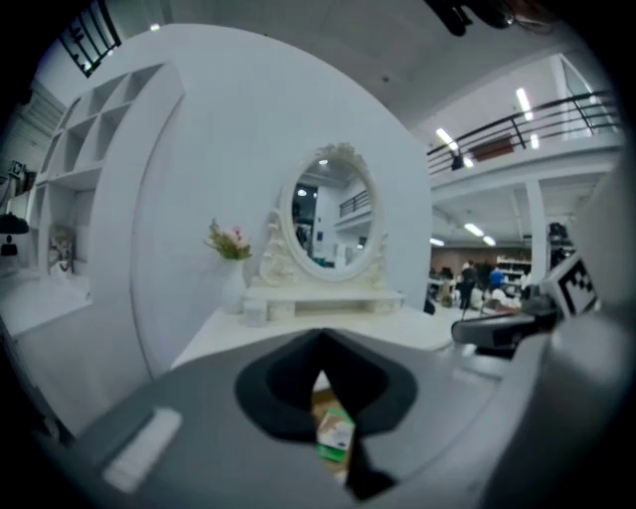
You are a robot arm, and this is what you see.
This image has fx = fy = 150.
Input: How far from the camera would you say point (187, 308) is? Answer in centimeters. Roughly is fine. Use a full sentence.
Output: Point (187, 308) sits 51 centimeters from the camera.
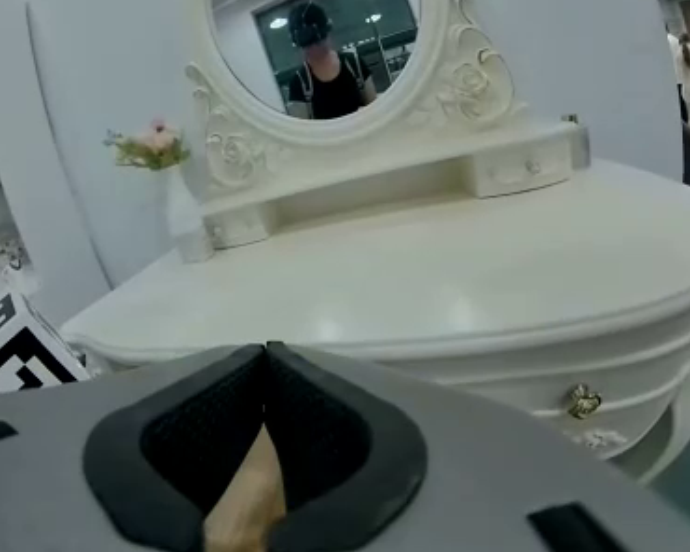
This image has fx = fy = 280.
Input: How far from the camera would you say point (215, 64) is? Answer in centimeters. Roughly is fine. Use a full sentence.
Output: Point (215, 64) sits 43 centimeters from the camera.
